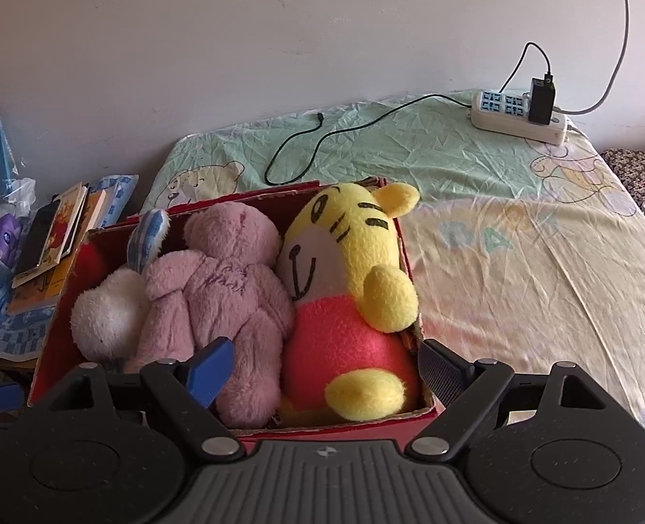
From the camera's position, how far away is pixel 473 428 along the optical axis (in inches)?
2.40

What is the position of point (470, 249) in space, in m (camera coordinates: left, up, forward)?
(-0.167, 0.014, 0.380)

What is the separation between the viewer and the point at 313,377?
19.9 centimetres

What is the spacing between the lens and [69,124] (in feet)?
1.981

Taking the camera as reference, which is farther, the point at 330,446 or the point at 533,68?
the point at 533,68

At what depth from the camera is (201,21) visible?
0.490 m

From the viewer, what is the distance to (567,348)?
0.283 meters

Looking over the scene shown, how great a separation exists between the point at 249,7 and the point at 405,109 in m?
0.331

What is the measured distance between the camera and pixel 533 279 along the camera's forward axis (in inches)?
13.40

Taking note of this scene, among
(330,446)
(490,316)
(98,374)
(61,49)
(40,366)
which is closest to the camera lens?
(330,446)

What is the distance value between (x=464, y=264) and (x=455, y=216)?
0.235 ft

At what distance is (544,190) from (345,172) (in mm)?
287

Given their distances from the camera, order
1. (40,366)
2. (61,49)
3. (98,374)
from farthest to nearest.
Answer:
(61,49) > (40,366) > (98,374)

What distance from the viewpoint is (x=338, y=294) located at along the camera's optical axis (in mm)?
213

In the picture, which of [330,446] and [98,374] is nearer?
[330,446]

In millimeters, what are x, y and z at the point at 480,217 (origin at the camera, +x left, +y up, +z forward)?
(-192, 54, 405)

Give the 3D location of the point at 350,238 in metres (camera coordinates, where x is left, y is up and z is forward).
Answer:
(-0.017, 0.014, 0.209)

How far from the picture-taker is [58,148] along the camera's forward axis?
641 mm

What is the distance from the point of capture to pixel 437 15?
1.614 feet

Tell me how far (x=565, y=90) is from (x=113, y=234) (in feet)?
2.804

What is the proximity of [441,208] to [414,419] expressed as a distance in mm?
308

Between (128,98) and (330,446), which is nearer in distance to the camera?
(330,446)

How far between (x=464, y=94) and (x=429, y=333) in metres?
0.504
